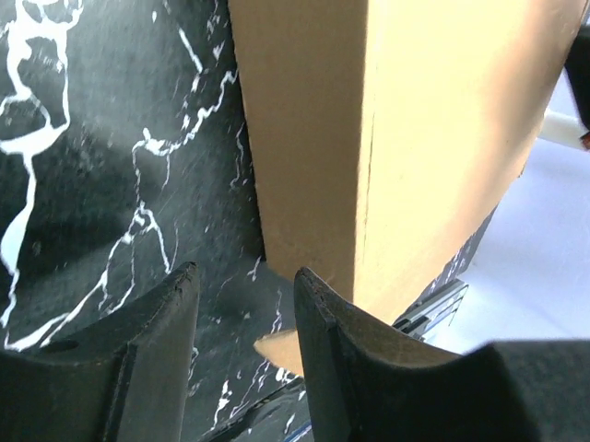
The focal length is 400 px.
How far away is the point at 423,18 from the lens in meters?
0.143

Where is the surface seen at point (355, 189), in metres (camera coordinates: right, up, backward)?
(0.023, 0.012, -0.156)

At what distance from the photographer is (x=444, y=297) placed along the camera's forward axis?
27.86 inches

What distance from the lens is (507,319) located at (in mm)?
749

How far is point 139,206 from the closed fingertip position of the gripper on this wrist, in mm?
49

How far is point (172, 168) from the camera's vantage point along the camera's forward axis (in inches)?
6.13

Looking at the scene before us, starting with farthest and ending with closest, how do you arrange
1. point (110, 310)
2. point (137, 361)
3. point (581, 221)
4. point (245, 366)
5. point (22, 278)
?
point (581, 221) > point (245, 366) > point (110, 310) > point (22, 278) > point (137, 361)

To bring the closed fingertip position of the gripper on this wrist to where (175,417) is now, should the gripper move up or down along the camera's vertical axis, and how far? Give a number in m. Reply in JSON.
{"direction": "down", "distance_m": 0.034}

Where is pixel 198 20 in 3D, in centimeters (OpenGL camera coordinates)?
(-3.4, 7.1, -13.8)

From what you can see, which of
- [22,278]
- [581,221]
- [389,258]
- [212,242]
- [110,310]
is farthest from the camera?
[581,221]

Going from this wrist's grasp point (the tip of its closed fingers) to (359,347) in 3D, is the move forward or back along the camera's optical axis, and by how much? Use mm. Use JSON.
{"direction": "back", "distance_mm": 74}

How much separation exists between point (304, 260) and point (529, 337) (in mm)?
684

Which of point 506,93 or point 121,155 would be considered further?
point 506,93

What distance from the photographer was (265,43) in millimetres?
145

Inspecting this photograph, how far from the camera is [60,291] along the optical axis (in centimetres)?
13.8

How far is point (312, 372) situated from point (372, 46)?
97 millimetres

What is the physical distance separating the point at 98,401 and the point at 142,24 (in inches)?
4.56

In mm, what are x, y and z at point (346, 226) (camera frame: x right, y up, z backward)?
(21, -3, -171)

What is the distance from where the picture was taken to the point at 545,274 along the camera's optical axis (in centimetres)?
70.4

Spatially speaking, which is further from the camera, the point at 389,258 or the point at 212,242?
the point at 389,258

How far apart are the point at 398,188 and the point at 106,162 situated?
123 millimetres

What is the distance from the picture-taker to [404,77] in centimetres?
14.8

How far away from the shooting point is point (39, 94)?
0.353ft

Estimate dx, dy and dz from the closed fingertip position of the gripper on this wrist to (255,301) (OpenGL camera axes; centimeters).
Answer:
(-0.6, -3.1, -9.8)

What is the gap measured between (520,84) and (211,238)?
0.706 ft

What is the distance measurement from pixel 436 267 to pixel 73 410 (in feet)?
0.924

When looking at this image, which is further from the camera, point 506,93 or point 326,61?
point 506,93
